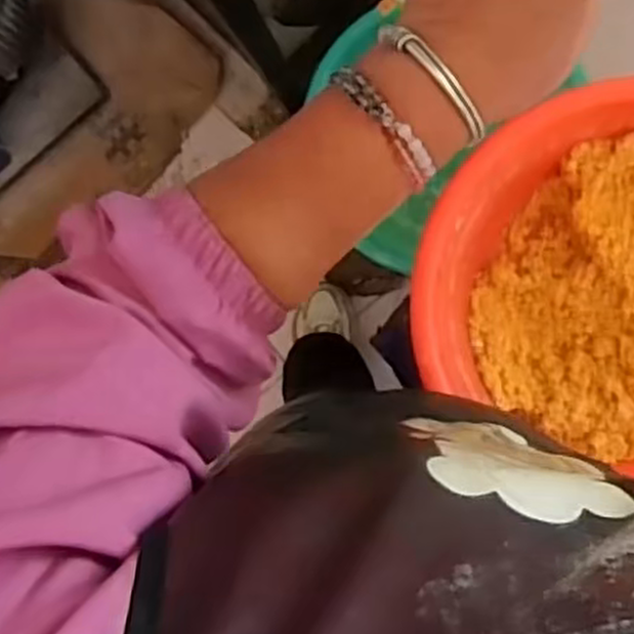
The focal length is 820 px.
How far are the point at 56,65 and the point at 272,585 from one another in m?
1.275

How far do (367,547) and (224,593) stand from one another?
0.047 metres

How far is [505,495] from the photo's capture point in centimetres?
29.8

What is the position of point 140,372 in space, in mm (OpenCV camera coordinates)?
(-66, 20, 317)

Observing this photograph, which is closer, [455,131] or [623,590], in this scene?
[623,590]

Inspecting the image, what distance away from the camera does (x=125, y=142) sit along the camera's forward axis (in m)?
1.405

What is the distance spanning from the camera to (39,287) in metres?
0.340

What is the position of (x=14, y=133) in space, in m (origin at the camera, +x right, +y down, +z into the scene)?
(-0.495, -0.305, 1.338)

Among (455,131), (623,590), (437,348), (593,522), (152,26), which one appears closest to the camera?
(623,590)

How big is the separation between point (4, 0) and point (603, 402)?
0.941 m

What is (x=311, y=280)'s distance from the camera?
1.192ft

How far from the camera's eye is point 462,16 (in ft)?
1.128

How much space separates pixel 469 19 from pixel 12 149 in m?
1.156

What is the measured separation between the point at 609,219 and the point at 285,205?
1.945 ft

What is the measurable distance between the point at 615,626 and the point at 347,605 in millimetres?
76

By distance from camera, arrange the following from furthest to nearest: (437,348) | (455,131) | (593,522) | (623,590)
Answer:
(437,348), (455,131), (593,522), (623,590)

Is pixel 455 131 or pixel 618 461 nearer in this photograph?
pixel 455 131

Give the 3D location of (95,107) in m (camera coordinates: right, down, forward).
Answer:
(-0.377, -0.362, 1.383)

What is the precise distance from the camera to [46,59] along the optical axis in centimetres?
133.5

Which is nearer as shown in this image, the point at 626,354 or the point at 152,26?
the point at 626,354

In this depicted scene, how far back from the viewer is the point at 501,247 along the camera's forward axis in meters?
0.908

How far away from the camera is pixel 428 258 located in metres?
0.780

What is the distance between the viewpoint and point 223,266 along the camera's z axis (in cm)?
34.4
